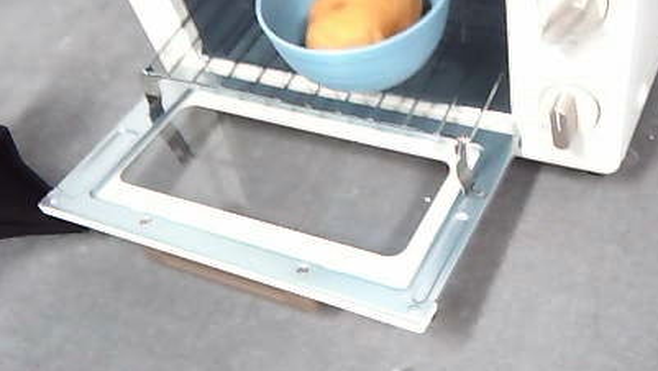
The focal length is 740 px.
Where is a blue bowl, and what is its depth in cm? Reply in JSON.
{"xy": [368, 69], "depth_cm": 42.4}
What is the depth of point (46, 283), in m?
0.535
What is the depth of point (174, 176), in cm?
58.2
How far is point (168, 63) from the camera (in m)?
0.594
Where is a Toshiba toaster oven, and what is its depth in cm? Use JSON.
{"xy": [342, 197], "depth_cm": 54.3}
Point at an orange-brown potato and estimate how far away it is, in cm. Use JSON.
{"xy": [371, 4], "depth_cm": 43.5}
